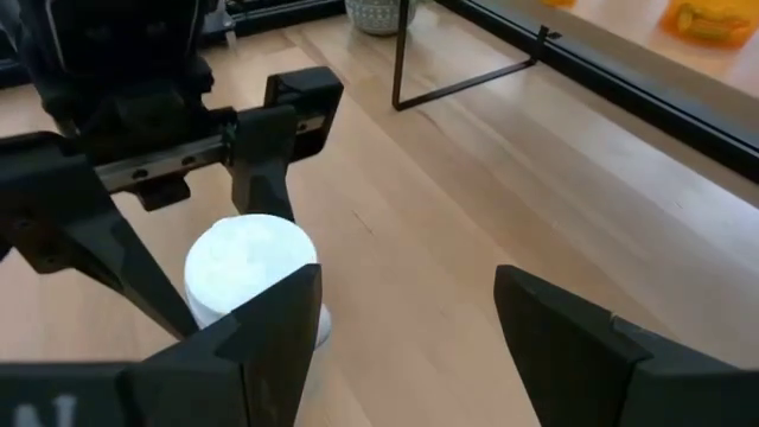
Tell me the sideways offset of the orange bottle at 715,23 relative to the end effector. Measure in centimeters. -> 14.7 centimetres to the right
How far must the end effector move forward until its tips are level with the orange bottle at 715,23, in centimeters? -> 10.3 centimetres
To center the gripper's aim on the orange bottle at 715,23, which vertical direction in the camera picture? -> up
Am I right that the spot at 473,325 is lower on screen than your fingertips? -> yes
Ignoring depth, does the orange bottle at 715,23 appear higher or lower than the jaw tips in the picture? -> higher
